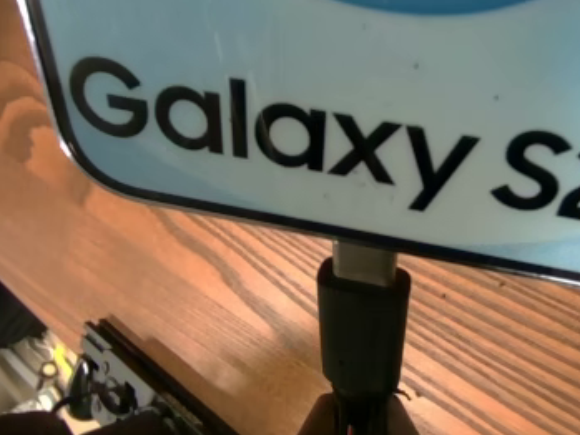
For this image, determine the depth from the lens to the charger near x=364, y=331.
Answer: 8.2cm.
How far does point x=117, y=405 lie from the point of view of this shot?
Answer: 45.0cm.
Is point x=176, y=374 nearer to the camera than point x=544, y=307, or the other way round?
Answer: Point x=544, y=307.
